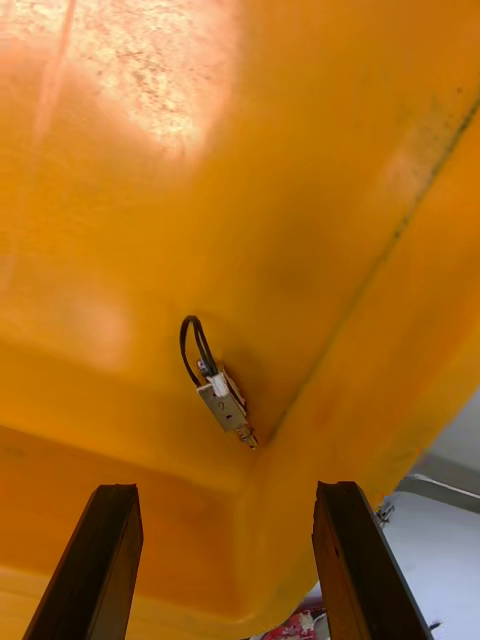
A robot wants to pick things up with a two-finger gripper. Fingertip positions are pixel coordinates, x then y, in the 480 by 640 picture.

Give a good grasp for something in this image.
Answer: [[191, 406], [255, 377]]

